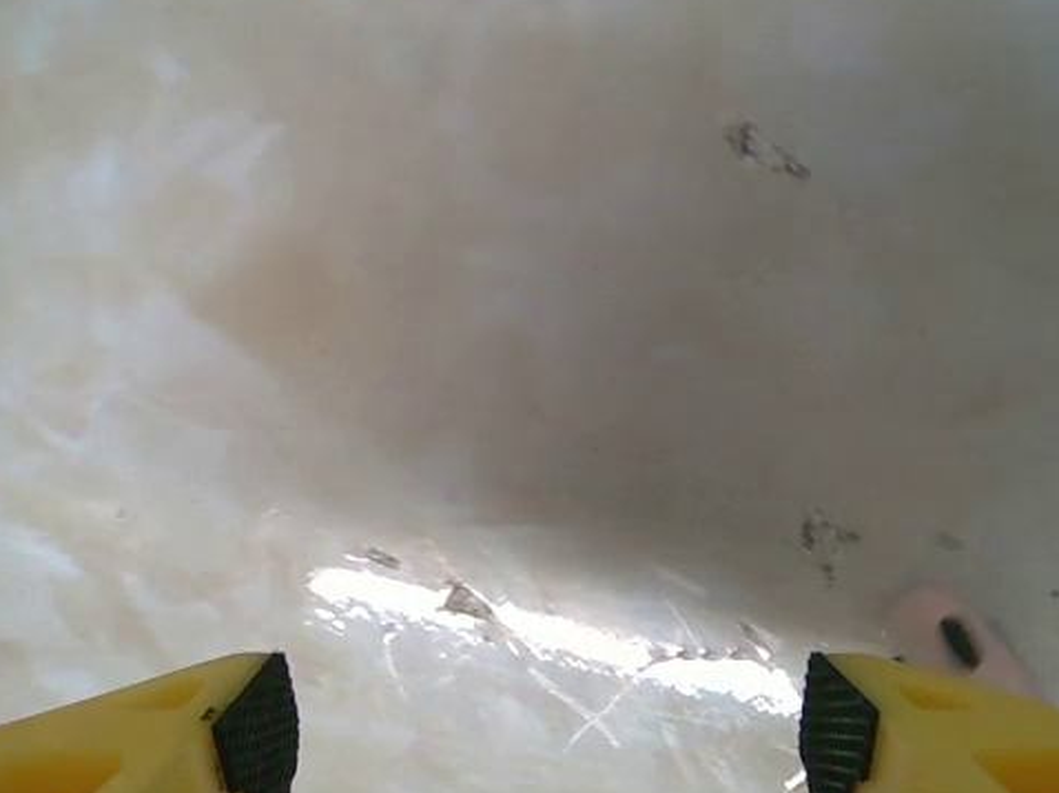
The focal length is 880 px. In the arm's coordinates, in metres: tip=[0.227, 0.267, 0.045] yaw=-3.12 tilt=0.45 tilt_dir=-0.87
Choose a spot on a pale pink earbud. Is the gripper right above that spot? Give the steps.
Pale pink earbud: pixel (951, 634)
Where the gripper would land: (624, 579)
Error right in the picture: about 0.045 m
Error up in the picture: about -0.004 m
Picture right, in the arm's axes = (cos(yaw), sin(yaw)) = (cos(-3.12), sin(-3.12)) = (-1.000, -0.022)
Picture up, in the arm's axes = (-sin(yaw), cos(yaw)) = (0.022, -1.000)
Move = error right * picture right + error up * picture up = 0.045 * (-1.000, -0.022) + (-0.004) * (0.022, -1.000) = (-0.045, 0.003) m
Goal = tip + move = (0.227, 0.267) + (-0.045, 0.003) = (0.182, 0.270) m
Length of the move = sqrt((-0.045)^2 + 0.003^2) = 0.045 m
Lined up (within 0.02 m)? 0.045 >= 0.02, so no
